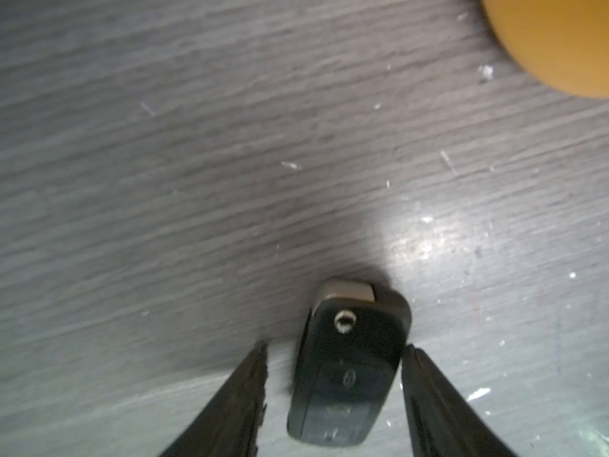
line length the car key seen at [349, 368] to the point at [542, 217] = 0.08 m
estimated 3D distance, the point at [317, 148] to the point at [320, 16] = 0.03 m
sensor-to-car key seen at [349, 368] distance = 0.08 m
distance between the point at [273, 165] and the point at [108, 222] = 0.05 m
